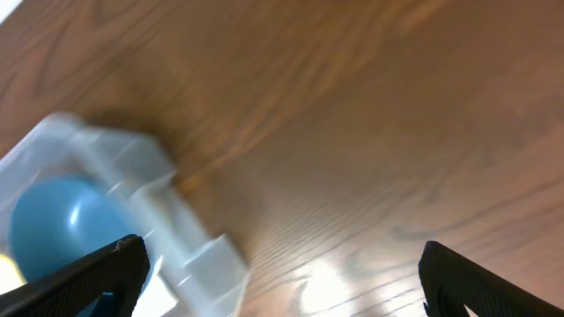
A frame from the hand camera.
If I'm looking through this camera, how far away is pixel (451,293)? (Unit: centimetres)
Roughly 7.8 cm from the viewpoint.
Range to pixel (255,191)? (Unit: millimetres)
About 368 mm from the camera.
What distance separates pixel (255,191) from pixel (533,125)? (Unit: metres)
0.323 m
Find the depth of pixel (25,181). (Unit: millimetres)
Maybe 293 mm.
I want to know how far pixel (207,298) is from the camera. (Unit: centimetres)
That's 39.3 cm.
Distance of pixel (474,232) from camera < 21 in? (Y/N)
Y
